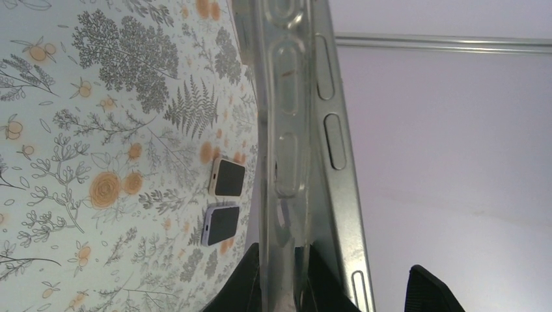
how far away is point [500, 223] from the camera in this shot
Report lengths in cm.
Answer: 69.0 cm
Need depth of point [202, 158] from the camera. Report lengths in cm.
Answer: 49.1 cm
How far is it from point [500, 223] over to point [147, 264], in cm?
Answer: 79.4 cm
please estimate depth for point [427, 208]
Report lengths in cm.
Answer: 73.5 cm
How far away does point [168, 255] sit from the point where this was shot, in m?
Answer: 0.431 m
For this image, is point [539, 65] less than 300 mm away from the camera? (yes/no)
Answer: no
